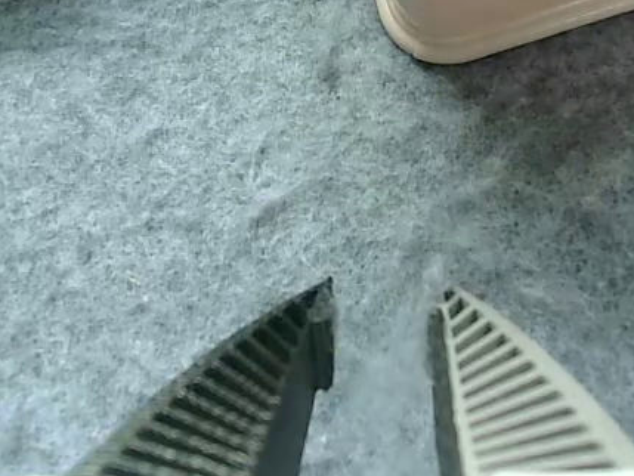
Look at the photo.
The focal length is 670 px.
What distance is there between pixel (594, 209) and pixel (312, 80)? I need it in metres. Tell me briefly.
Measured point to point, pixel (594, 209) and pixel (312, 80) are 0.078m apart.

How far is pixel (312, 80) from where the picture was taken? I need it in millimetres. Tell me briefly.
The distance from the camera to pixel (312, 80) is 174mm.

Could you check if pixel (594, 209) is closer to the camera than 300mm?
yep

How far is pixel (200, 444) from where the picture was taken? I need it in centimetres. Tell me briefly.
From the viewpoint of this photo, pixel (200, 444) is 9.2cm away.

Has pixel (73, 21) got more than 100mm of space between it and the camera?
yep

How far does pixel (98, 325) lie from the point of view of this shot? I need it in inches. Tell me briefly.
The camera is separated from pixel (98, 325) by 6.9in.

